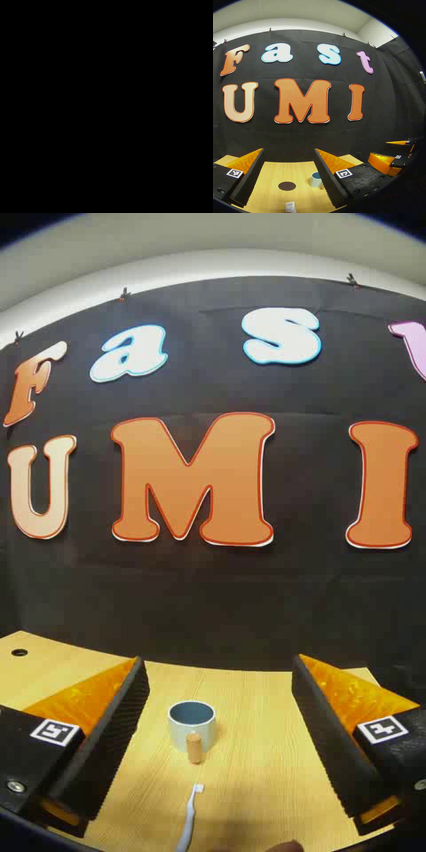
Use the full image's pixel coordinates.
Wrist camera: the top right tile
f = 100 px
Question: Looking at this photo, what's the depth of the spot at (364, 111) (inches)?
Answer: 29.0 in

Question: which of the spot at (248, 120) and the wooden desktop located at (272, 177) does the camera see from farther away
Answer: the spot at (248, 120)

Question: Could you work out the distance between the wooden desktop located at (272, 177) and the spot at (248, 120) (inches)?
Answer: 18.8 in

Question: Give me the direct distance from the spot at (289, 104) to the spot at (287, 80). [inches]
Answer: 7.3 in

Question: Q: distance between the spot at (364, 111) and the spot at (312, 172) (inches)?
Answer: 25.3 in

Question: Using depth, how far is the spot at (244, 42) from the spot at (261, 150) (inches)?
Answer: 45.0 in

